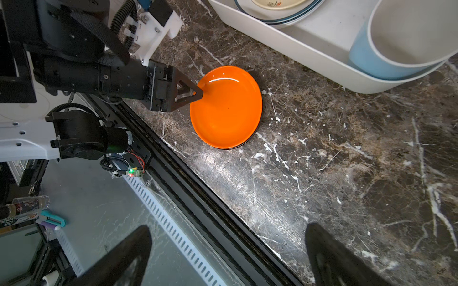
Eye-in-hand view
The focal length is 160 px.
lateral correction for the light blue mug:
right
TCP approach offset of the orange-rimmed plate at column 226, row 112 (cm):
25.7
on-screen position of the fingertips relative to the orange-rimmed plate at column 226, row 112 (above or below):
below
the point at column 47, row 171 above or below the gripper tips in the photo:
above
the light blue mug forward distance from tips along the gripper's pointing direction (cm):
18.2
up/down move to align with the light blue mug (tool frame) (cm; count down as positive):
-10.6
